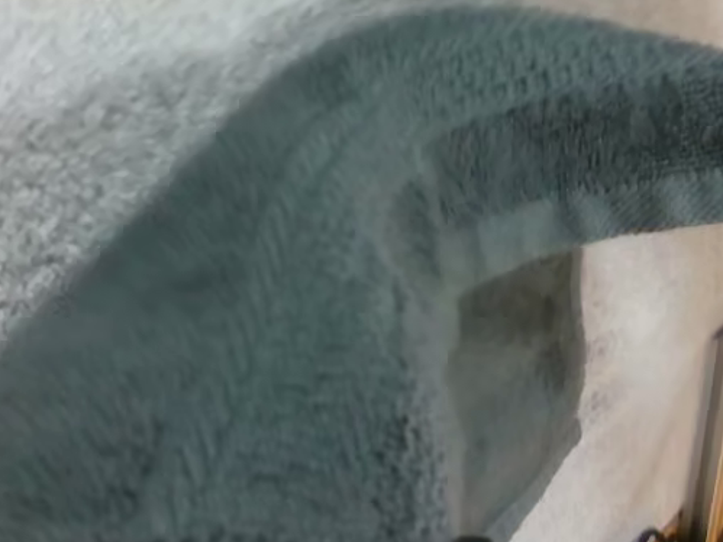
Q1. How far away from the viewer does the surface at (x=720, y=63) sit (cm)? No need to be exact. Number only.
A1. 16

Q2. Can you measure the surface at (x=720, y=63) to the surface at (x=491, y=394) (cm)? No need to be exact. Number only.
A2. 9

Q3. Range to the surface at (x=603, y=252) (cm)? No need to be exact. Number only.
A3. 28

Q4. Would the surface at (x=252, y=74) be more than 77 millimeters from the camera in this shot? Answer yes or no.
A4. Yes

